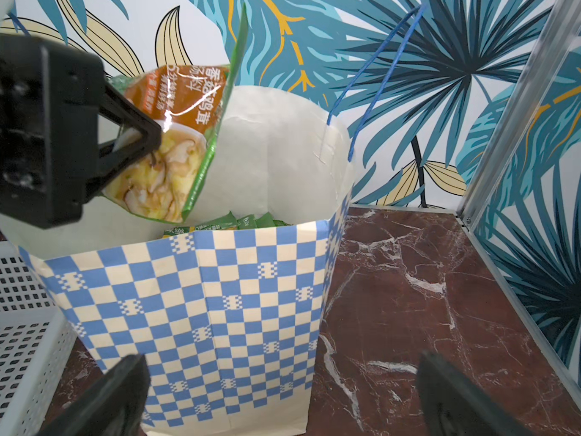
the tall paper bag at (234, 307) approach depth from the jaw tips = 76 mm
lateral correction for the tall paper bag at (234, 307) = 32 mm to the left
